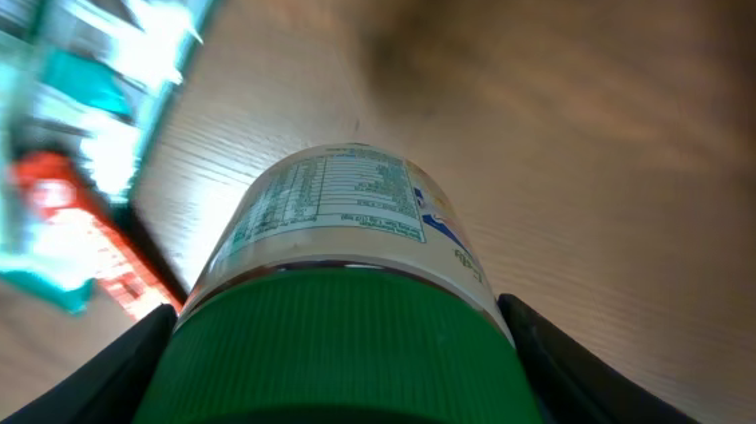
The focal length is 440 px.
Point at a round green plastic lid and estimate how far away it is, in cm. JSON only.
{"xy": [325, 344], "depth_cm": 5.7}
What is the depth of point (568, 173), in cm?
23.0
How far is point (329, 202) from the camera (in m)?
0.086
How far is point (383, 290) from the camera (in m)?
0.066
